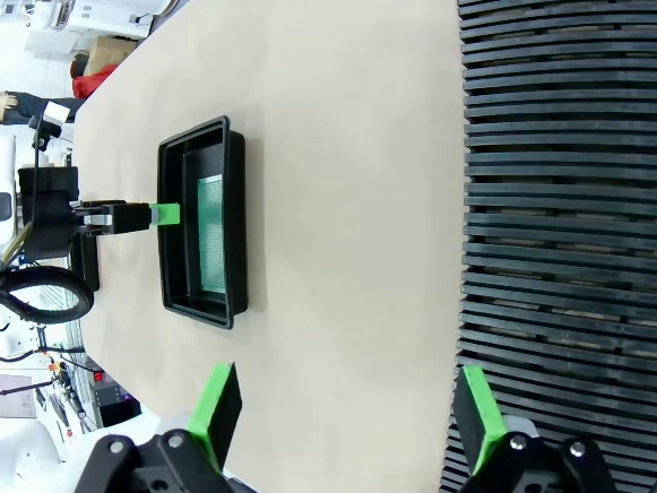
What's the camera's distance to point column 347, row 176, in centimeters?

From the lens, point column 347, row 176 is about 28.5 cm away.

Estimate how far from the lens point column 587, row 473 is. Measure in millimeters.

The camera sees point column 587, row 473 at a depth of 72 mm.

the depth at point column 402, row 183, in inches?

Measured from the camera, point column 402, row 183 is 10.1 in away.

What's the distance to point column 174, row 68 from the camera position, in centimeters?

Along the camera's viewing axis, point column 174, row 68 is 45.8 cm out.

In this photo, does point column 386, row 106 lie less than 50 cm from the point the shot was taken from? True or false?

True

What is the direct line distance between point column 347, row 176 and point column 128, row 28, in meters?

Point column 347, row 176 and point column 128, row 28 are 2.843 m apart.

